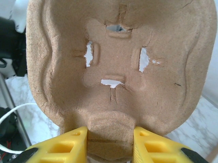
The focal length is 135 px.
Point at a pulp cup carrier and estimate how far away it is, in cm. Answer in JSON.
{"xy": [170, 84], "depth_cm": 9.2}
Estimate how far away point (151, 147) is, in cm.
7.2
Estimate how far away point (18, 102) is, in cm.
54.6
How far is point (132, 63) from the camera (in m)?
0.107
